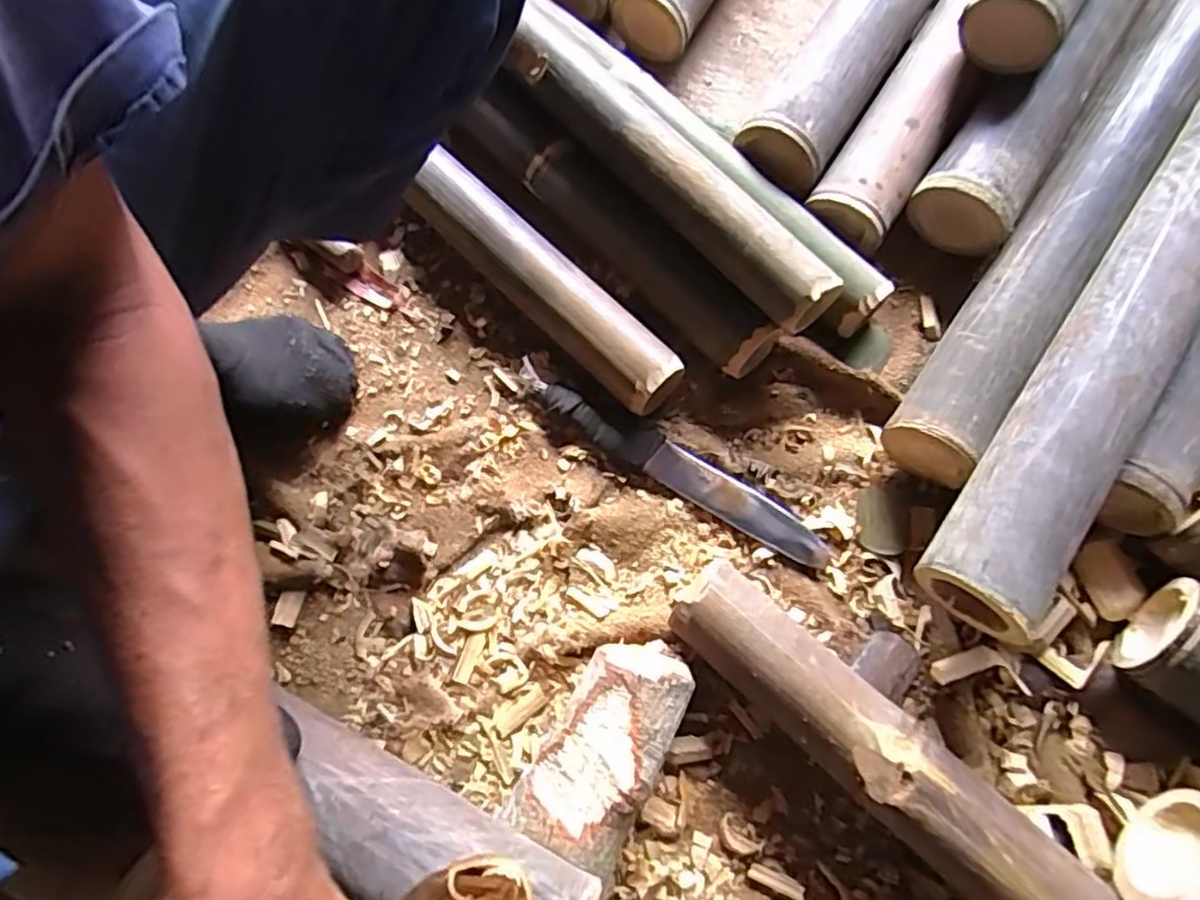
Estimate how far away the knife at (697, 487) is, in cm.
54.8
